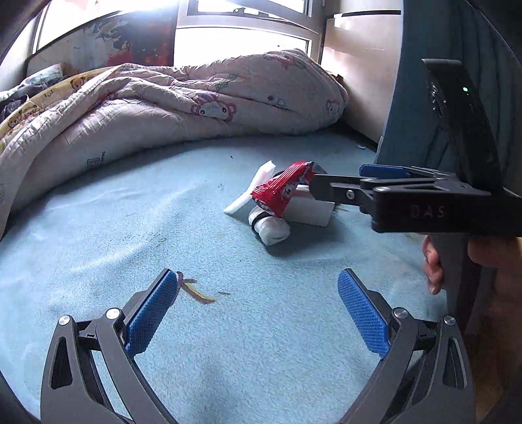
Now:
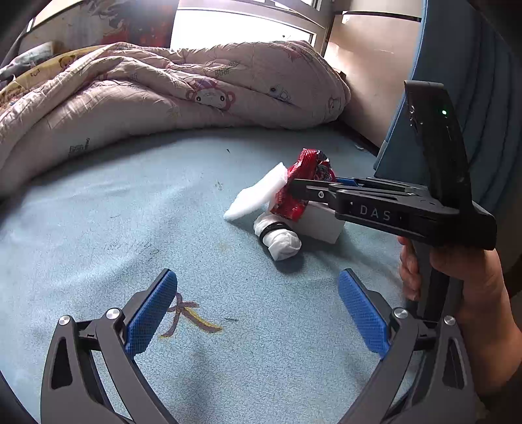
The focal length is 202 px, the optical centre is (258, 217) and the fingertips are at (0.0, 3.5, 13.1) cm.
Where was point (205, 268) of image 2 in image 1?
[204, 252]
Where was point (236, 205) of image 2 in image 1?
[235, 201]
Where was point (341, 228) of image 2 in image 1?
[328, 212]
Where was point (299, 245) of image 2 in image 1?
[287, 231]
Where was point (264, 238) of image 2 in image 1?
[255, 226]
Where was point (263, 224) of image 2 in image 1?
[254, 214]
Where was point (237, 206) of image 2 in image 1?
[235, 202]
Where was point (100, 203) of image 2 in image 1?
[117, 205]
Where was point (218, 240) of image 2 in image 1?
[217, 230]
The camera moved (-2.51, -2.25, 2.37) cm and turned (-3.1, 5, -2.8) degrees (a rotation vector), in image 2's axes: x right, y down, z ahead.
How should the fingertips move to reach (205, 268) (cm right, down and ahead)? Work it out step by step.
Same point in image 1: (204, 252)
Lens distortion: small
With the camera's turn undone = (204, 252) rotated by (3.1, -5, 2.8) degrees = (184, 238)
Parallax in y = 238 - 268 = -30 px
Pixels from centre = 238 - 217 = 21 px
Depth = (focal length · move down - pixels from centre · move ahead) / parallax = (202 · (-2.25) - 21 · 2.37) / (-30) = (-454.5 - 49.77) / (-30) = -504.27 / (-30) = 16.8 cm
Right of the camera ≈ -4.7 cm
Down from the camera ≈ 4.5 cm
Offset = (right, down, depth) - fingertips = (-4.7, 4.5, 16.8) - (0.0, 3.5, 13.1) = (-4.7, 1.0, 3.7) cm
Between the fingers? no
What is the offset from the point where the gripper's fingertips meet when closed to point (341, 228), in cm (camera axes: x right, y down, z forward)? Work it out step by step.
Same point in image 1: (328, 212)
Lens distortion: small
With the camera's turn undone = (328, 212) rotated by (3.1, -5, 2.8) degrees = (309, 204)
Parallax in x = 309 - 341 = -32 px
Pixels from centre = 309 - 258 = 51 px
Depth = (focal length · move right - pixels from centre · move ahead) / parallax = (202 · (-2.51) - 51 · 2.37) / (-32) = (-507.02 - 120.87) / (-32) = -627.89 / (-32) = 19.6 cm
Right of the camera ≈ 8.5 cm
Down from the camera ≈ 1.2 cm
Offset = (right, down, depth) - fingertips = (8.5, 1.2, 19.6) - (0.0, 3.5, 13.1) = (8.5, -2.3, 6.5) cm
Between the fingers? no
